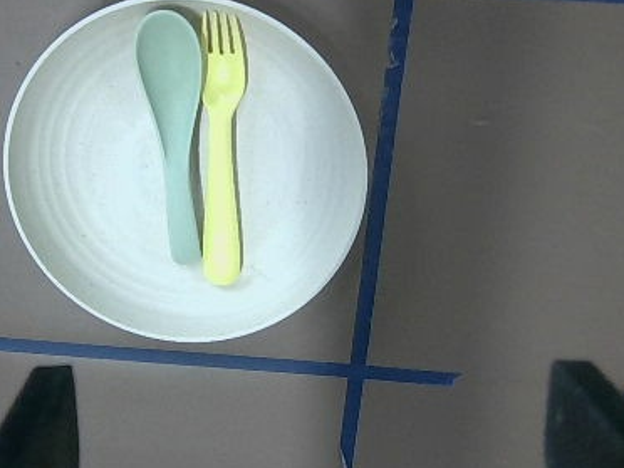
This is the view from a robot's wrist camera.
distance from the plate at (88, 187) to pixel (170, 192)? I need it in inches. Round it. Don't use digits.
Two inches
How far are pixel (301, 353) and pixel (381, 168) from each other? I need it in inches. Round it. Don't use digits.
Five inches
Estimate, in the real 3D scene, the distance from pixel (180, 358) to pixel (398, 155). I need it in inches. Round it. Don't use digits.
Seven inches
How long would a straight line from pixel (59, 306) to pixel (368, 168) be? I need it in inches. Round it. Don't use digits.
Eight inches
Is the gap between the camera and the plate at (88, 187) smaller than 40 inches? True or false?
True
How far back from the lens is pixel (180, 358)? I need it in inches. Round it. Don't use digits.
Twenty inches
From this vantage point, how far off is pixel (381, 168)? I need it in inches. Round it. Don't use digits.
Eighteen inches
